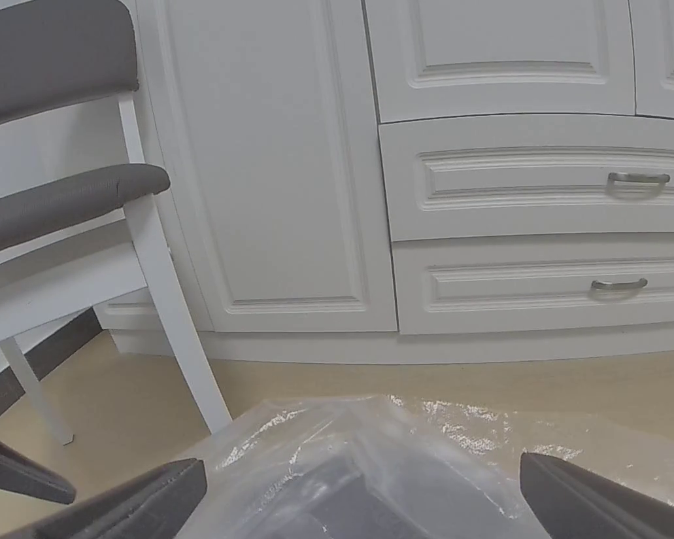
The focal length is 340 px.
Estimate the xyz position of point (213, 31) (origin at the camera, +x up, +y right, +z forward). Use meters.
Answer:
(0.392, -0.205, 0.480)

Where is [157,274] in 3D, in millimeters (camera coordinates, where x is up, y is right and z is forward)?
(-2, -145, 257)

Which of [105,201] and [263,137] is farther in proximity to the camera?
[263,137]

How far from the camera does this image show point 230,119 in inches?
21.00

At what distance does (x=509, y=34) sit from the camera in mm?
392

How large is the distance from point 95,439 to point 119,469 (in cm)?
13.1

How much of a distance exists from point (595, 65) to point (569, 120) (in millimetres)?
99

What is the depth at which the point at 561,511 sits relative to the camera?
6.0 cm

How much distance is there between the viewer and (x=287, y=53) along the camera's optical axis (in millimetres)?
474

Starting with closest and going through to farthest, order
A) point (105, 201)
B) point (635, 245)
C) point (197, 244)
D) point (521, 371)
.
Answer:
point (105, 201), point (635, 245), point (521, 371), point (197, 244)

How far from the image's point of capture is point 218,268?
65.3cm

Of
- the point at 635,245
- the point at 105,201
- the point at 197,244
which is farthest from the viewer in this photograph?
the point at 197,244

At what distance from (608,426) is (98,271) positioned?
2.211ft

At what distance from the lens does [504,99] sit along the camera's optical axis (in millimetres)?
425

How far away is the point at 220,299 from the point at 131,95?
41.7cm

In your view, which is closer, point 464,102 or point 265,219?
point 464,102

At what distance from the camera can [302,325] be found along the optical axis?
660mm

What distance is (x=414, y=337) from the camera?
24.44 inches

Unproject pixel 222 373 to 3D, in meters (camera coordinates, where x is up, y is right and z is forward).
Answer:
(-0.228, -0.258, 0.719)

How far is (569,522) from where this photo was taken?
0.183 feet

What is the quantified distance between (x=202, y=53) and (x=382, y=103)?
31.5 cm

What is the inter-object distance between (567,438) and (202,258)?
714 mm

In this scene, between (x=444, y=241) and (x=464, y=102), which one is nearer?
(x=464, y=102)
